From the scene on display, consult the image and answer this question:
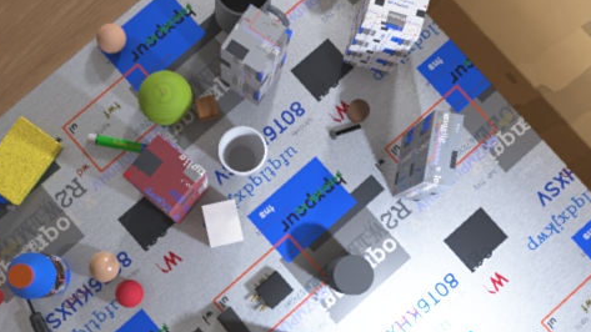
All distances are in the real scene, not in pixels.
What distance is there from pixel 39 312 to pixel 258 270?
0.316 m

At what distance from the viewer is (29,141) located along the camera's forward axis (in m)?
1.157

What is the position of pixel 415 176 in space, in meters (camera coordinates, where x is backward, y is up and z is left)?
(-1.086, -0.014, -0.154)

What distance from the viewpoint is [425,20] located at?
1264 millimetres

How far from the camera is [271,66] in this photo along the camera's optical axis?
3.539ft

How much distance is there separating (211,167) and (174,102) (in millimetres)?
118

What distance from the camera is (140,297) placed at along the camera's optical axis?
114.7 cm

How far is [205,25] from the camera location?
1236 millimetres

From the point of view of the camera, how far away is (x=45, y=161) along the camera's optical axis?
1157 millimetres

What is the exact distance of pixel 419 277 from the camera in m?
1.212

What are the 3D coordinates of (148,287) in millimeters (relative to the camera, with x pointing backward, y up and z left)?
(-1178, -175, 211)

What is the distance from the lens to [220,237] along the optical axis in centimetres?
113.4

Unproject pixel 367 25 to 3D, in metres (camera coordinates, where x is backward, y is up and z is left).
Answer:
(-1.061, 0.177, -0.091)

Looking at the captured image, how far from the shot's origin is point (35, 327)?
44.89 inches

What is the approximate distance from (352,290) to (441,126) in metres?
0.249
